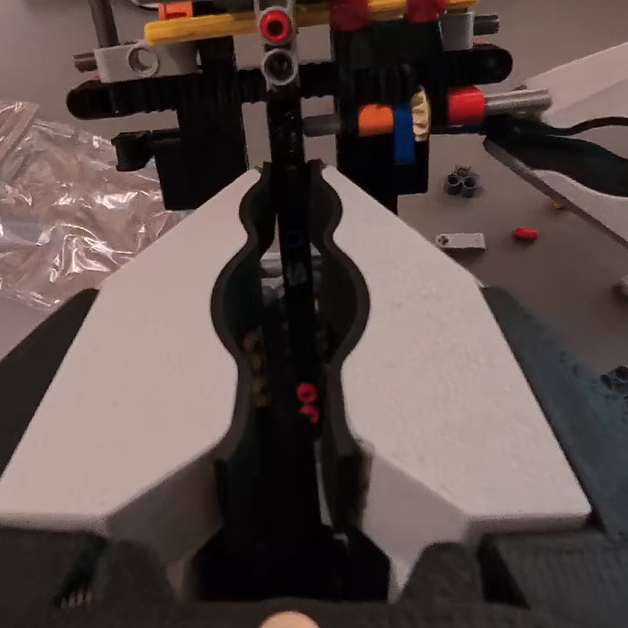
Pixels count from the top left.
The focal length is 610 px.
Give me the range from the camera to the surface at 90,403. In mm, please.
77 millimetres.
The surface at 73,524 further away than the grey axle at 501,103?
No.
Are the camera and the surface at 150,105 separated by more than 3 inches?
Yes.
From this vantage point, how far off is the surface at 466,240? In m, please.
0.281 metres.
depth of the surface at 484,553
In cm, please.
6.6 centimetres.
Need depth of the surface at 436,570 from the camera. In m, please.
0.062 metres.
